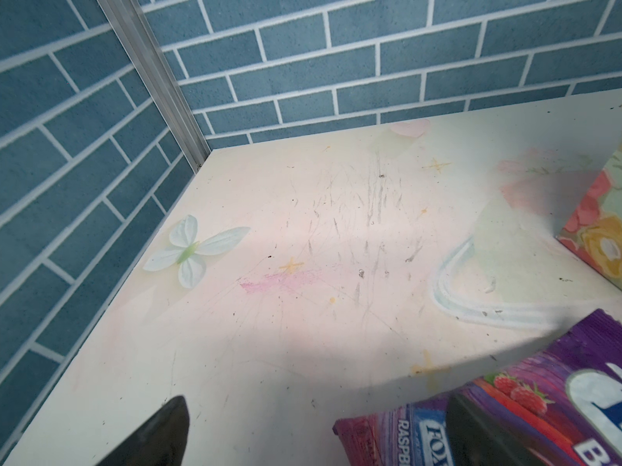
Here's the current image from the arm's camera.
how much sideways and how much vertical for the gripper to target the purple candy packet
5.4 in right / 1.2 in down
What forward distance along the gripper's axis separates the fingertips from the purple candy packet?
around 0.8 in
